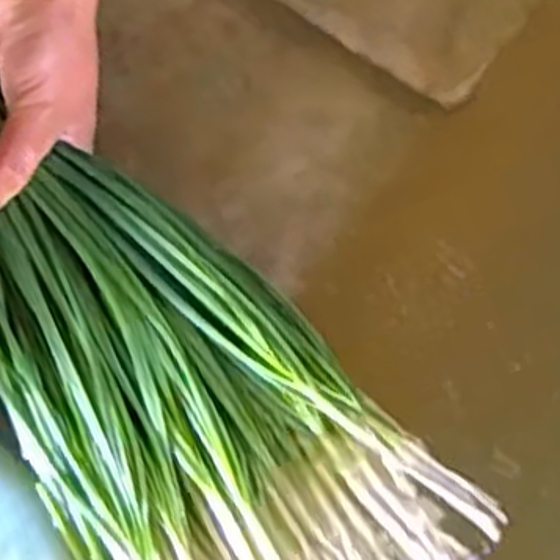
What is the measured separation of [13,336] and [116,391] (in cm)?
5.5

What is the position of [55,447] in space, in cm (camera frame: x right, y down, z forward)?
(-10.3, 7.7, 47.7)

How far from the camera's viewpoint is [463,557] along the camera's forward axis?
0.494 meters

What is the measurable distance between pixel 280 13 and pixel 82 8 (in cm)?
14.8

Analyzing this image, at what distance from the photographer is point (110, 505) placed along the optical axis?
0.474 m

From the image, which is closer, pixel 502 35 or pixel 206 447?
pixel 206 447

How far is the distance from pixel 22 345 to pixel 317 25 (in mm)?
259

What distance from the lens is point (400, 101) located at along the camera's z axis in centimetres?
59.0

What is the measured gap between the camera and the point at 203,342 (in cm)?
49.0

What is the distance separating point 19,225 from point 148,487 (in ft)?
0.447

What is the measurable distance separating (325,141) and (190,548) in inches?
9.38

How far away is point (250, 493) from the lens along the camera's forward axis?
1.601 ft

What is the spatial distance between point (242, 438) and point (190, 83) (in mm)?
224

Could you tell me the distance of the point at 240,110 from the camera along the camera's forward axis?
60.1 centimetres

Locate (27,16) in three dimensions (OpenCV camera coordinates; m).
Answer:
(-0.121, -0.126, 0.489)

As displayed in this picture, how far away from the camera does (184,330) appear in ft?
1.605

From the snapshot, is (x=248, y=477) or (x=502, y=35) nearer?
(x=248, y=477)

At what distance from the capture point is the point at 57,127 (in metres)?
0.495

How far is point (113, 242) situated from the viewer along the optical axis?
1.613 ft

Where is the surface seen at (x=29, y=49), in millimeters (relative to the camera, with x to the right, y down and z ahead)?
(-120, -110, 490)

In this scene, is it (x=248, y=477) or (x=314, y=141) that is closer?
(x=248, y=477)
